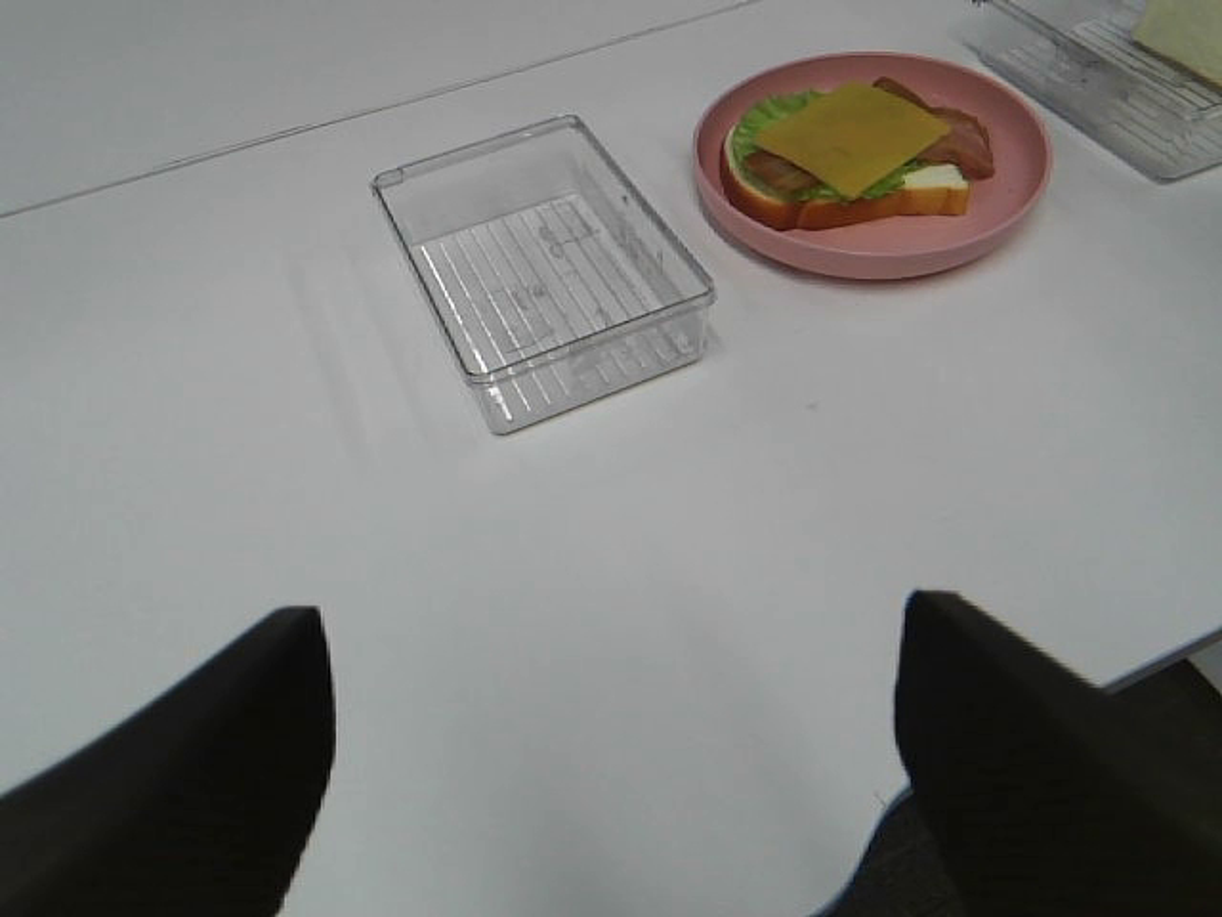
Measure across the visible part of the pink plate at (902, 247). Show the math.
Real size ≈ 20.4 cm
Edges: (695, 165), (1051, 165)
Apparent size = 1051 - 695 = 356 px
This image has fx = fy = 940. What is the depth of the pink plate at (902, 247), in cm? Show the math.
Depth = focal length · real size / apparent size = 940 · 20.4 / 356 = 53.9 cm
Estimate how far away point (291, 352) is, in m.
0.530
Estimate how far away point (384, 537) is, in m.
0.442
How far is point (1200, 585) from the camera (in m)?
0.395
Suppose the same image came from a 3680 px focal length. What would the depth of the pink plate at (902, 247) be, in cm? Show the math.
Depth = focal length · real size / apparent size = 3680 · 20.4 / 356 = 210.9 cm
